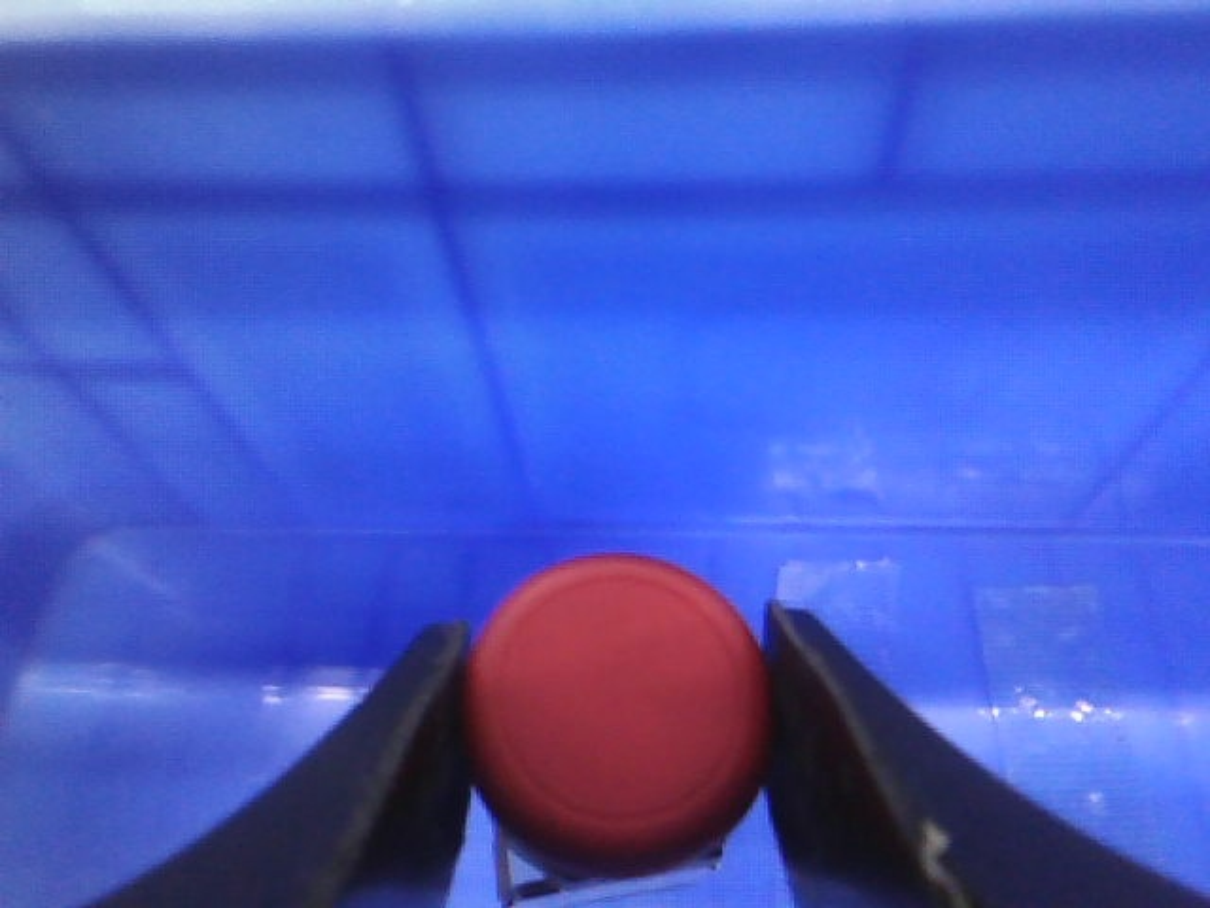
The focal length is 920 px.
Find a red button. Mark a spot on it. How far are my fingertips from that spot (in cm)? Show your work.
Where the fingertips would meet: pixel (617, 686), depth ≈ 11.7 cm
Red button: pixel (619, 681), depth ≈ 10.1 cm
Forward = object depth - fingertip depth = 10.1 - 11.7 = -1.6 cm
Right of the fingertips ≈ 0.0 cm
Down from the fingertips ≈ -0.5 cm
Straight-line distance = sqrt(forward^2 + right^2 + down^2) = sqrt((-1.6)^2 + 0.0^2 + (-0.5)^2) = 1.7 cm
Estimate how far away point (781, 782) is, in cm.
8.2
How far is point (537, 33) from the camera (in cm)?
12.3
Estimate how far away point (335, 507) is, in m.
0.24
